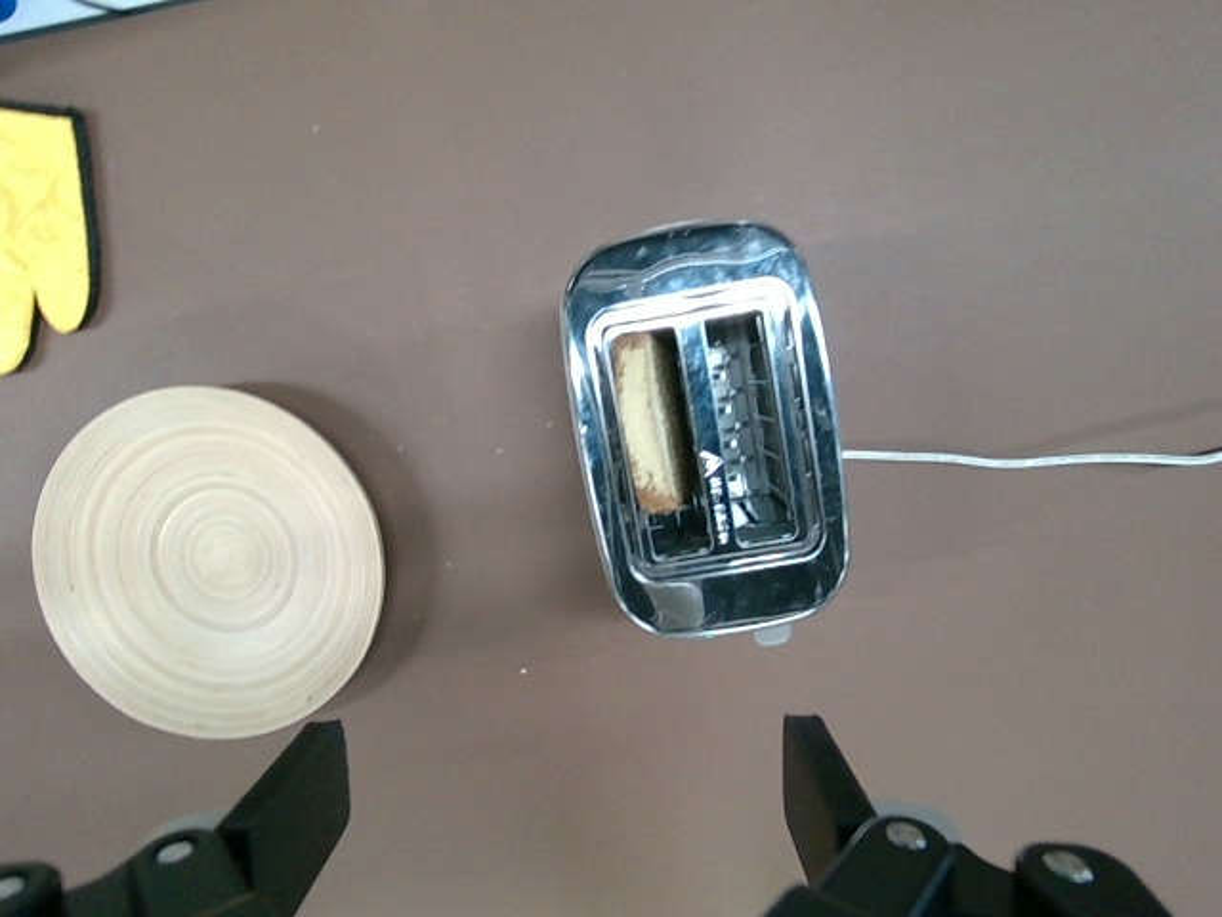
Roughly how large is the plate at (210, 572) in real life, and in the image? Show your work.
Real span ~ 30.6 cm
Edges: (209, 388), (209, 736)
Span in pixels = 736 - 388 = 348 px
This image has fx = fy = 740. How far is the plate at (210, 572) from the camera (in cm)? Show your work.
Depth = focal length * real span / span in pixels = 740 * 30.6 / 348 = 65.1 cm
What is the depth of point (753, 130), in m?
0.593
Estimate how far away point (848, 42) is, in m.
0.583
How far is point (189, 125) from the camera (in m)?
0.610
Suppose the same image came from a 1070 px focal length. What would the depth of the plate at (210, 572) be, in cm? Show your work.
Depth = focal length * real span / span in pixels = 1070 * 30.6 / 348 = 94.1 cm
